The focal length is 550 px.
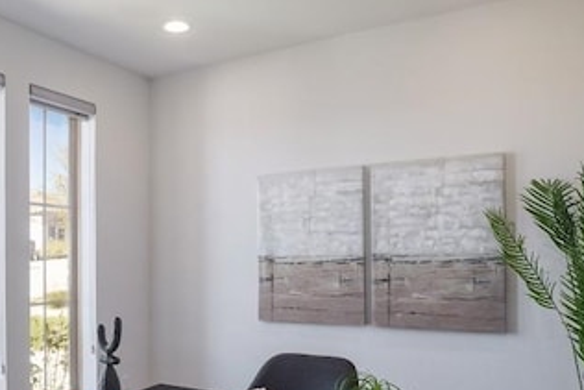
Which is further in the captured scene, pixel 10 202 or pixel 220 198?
pixel 220 198

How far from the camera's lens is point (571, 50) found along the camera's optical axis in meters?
3.30

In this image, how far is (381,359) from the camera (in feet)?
11.4

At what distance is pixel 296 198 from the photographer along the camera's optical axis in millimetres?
3804

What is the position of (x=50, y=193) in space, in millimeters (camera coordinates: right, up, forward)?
(-1653, 10, 3596)

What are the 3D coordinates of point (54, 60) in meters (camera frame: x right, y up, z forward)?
(-1.57, 0.88, 3.59)

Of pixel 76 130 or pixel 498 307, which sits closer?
pixel 498 307

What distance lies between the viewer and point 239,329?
3913 millimetres

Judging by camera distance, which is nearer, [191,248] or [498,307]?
[498,307]

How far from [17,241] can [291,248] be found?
1777 mm

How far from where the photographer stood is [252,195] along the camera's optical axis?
401cm

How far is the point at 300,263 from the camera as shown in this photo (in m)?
3.73

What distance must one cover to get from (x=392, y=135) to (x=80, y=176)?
7.11ft

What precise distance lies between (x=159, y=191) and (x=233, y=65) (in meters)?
1.12

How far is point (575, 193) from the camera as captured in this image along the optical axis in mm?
3129

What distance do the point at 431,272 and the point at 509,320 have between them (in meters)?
0.50

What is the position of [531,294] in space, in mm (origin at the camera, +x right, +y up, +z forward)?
(1255, -549, 3029)

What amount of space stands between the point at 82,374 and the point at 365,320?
6.61 ft

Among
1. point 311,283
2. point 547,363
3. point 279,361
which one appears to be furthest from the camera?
point 311,283

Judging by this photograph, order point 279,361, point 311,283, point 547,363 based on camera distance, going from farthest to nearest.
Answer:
1. point 311,283
2. point 547,363
3. point 279,361

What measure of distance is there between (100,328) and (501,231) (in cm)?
210

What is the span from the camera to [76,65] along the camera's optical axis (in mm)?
3767

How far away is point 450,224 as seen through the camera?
336 centimetres
